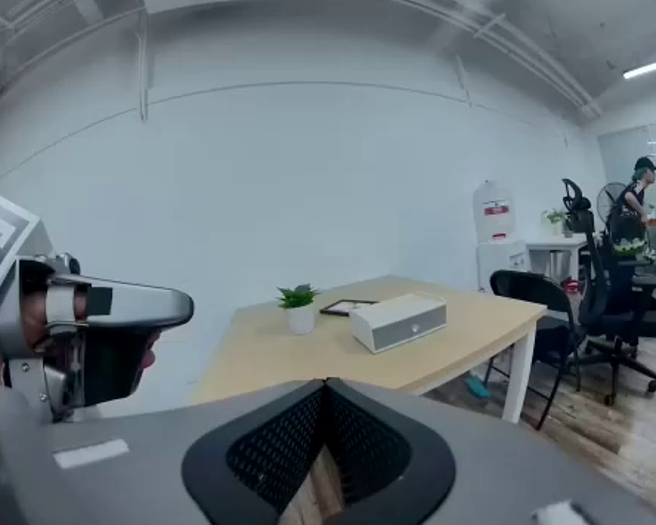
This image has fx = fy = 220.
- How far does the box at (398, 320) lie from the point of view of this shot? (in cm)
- 53 centimetres
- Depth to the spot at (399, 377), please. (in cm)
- 40 centimetres
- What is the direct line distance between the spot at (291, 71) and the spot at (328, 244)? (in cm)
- 123 centimetres
